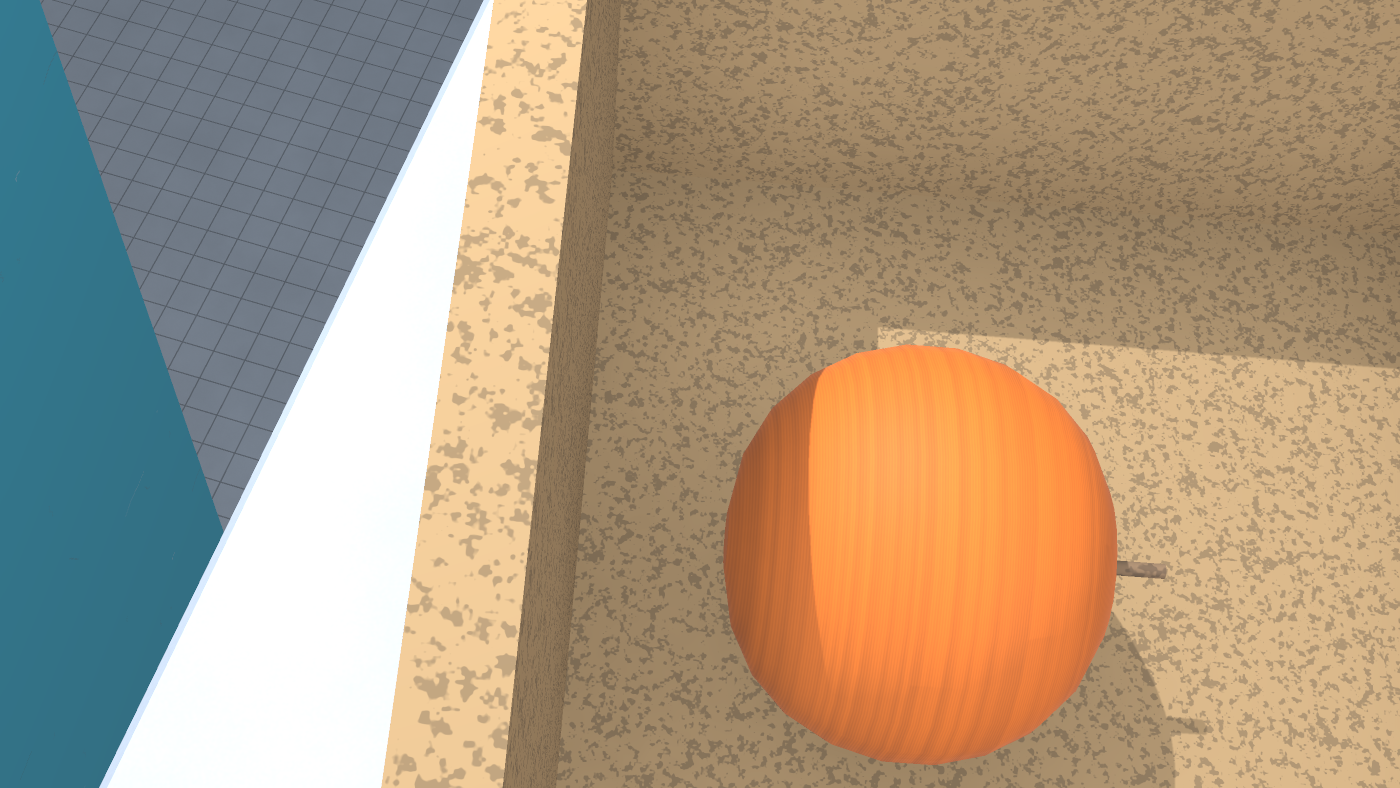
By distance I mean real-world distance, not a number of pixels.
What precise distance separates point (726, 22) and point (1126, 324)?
10.4 cm

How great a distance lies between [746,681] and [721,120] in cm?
11.5

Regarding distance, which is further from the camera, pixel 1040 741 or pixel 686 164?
pixel 686 164

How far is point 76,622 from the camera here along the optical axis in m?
0.840

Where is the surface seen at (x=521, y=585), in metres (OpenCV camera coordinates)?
(-0.015, 0.016, 0.148)

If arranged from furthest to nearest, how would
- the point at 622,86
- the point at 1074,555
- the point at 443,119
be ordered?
1. the point at 443,119
2. the point at 622,86
3. the point at 1074,555

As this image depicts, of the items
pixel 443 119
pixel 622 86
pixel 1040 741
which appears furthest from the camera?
pixel 443 119

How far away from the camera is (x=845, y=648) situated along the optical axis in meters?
0.271

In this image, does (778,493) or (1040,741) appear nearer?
(778,493)

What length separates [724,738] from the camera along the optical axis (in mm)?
318

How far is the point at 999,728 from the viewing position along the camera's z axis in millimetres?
280

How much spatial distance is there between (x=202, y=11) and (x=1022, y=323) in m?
1.205

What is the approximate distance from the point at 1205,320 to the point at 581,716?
0.507 feet

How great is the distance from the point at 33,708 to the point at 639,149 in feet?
1.859

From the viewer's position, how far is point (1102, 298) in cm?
37.3

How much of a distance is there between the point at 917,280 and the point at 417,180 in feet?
0.351

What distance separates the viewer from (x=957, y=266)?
1.227 feet

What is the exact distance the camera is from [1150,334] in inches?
14.52

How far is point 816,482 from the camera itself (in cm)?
27.4

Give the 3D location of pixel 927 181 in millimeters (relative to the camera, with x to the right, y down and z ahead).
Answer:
(48, -45, 379)

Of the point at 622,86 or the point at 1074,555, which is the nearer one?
the point at 1074,555

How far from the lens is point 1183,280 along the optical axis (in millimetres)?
376

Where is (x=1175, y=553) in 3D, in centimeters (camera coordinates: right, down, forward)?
(9.1, 3.0, 34.3)
